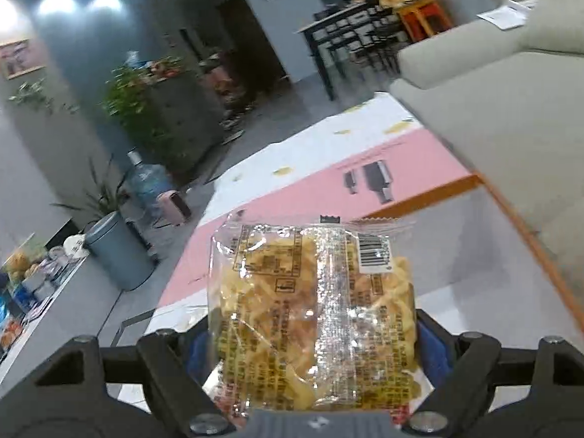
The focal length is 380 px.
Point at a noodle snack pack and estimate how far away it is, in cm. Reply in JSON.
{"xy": [311, 309], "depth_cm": 11.3}
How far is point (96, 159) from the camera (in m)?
2.43
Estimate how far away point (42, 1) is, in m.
2.11
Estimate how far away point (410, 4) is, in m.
2.44
